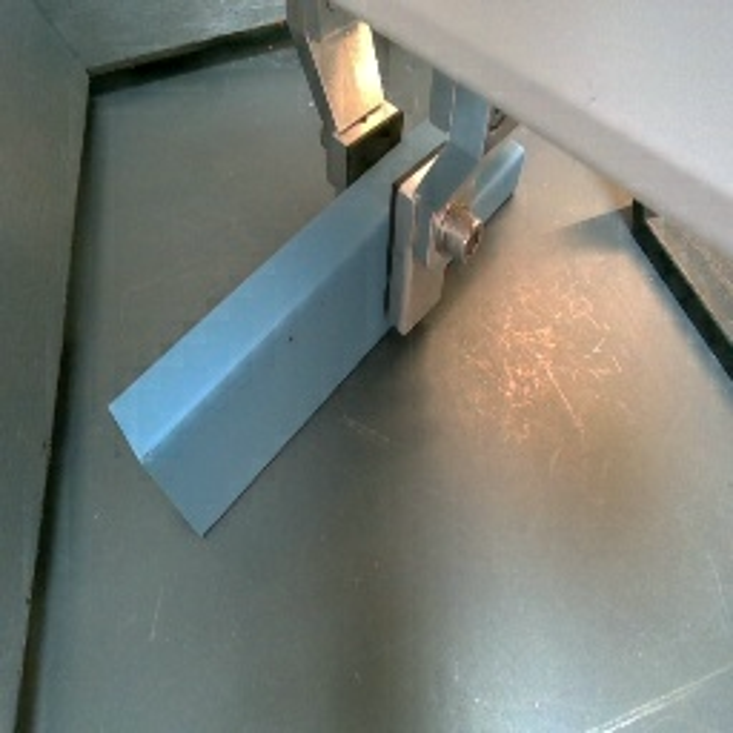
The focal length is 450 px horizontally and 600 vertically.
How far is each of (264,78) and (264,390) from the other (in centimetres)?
15.3

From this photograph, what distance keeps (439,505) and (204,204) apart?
0.432 ft

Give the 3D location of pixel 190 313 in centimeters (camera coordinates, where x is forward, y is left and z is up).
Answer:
(16.0, 6.0, 1.5)

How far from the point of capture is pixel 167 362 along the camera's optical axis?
11.1 centimetres

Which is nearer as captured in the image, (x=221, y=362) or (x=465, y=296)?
(x=221, y=362)

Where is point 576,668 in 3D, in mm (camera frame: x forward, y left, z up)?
(107, -53, -54)

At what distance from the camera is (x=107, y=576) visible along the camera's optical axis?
12.1 cm

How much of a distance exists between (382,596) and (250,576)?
35 millimetres

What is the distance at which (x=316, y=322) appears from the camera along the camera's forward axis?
12.7cm

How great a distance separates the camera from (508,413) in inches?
5.41

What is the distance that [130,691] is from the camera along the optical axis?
0.11 meters

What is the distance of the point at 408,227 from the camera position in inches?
5.00

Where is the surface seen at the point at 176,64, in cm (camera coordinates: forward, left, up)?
(23.3, 9.5, 12.0)

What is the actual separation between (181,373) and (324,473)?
0.150ft

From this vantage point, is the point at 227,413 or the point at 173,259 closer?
the point at 227,413

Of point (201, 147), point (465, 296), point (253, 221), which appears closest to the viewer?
point (465, 296)

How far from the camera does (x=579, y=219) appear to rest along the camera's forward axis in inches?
6.76

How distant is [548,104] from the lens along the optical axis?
63 mm

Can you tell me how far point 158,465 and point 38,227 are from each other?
0.10 metres

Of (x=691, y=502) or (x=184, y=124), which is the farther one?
(x=184, y=124)

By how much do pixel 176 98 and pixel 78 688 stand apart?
0.640 ft

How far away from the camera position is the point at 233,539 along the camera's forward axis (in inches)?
4.89

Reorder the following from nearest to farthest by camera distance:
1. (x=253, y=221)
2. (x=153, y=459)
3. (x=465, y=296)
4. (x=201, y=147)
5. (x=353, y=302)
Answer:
(x=153, y=459) < (x=353, y=302) < (x=465, y=296) < (x=253, y=221) < (x=201, y=147)
